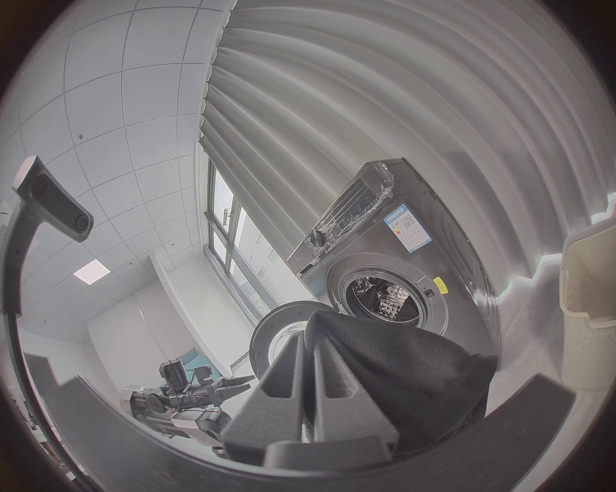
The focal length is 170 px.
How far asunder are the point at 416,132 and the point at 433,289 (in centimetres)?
65.9

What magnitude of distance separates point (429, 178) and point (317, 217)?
0.689 metres

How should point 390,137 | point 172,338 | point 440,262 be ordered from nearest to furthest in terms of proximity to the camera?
point 440,262 < point 390,137 < point 172,338

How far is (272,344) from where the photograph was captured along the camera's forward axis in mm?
607

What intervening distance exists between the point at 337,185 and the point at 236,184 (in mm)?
1082

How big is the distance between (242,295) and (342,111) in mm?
4045

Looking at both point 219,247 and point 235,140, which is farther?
point 219,247

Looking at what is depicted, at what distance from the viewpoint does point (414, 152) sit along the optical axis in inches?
22.63

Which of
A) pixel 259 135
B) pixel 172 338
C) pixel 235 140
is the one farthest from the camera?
pixel 172 338

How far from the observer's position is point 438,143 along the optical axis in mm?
520

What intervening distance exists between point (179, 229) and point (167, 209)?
0.666 metres

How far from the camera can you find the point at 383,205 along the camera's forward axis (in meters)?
0.372

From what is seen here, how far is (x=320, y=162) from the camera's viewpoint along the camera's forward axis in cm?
95.2

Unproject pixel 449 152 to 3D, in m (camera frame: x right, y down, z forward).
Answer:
(0.579, -0.385, 0.502)

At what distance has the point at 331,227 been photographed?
512mm

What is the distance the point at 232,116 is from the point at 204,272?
3747 mm

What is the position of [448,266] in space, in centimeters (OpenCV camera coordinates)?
(33.1, 4.9, 32.2)

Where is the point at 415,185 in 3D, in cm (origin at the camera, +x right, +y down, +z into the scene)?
(34.0, -18.9, 45.6)

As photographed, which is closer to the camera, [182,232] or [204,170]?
[204,170]

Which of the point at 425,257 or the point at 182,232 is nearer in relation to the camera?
the point at 425,257

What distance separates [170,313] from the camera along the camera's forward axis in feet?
9.623

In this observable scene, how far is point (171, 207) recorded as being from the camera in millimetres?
2246

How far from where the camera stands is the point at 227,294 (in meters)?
3.780
